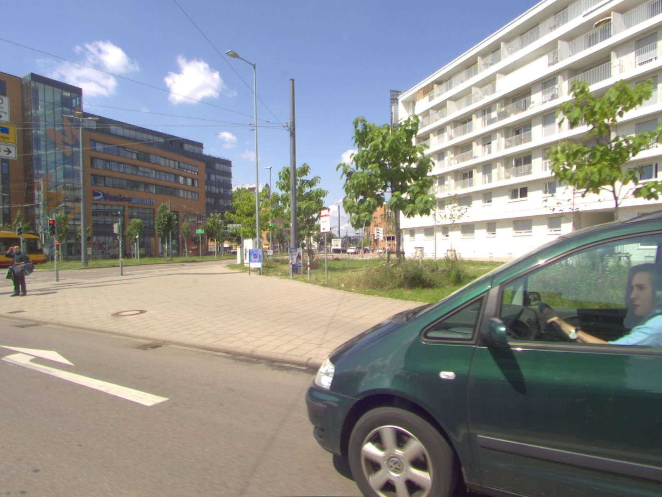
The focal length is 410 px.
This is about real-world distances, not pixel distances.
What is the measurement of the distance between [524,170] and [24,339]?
38520mm

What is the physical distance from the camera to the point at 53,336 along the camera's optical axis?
24.9 ft

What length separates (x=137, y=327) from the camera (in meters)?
8.05

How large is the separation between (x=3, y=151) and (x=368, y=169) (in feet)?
44.8

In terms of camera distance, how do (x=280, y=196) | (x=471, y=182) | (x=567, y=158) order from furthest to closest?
1. (x=471, y=182)
2. (x=280, y=196)
3. (x=567, y=158)

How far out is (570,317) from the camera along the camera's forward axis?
3.32 metres

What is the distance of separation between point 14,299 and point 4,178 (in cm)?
6801

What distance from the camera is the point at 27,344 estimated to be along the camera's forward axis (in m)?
6.88

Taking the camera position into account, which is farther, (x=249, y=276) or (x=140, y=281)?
(x=249, y=276)

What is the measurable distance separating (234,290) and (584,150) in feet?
34.6

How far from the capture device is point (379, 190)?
16.0 metres

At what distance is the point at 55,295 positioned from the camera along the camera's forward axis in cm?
1345

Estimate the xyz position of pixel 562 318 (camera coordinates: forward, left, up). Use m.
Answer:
(3.29, -1.85, -0.54)

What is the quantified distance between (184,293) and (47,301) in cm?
398

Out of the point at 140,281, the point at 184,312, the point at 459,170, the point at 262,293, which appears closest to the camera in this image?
the point at 184,312

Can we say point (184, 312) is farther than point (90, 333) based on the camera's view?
Yes

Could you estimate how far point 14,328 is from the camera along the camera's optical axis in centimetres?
833

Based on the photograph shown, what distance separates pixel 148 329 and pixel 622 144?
11.4 meters

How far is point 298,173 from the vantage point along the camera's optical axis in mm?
22390

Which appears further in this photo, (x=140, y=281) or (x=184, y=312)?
(x=140, y=281)

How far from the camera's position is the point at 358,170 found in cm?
1536

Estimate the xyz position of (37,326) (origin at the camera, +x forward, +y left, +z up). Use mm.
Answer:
(8567, 6347, -1615)

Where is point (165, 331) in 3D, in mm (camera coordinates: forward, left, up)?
(7645, 3163, -1517)
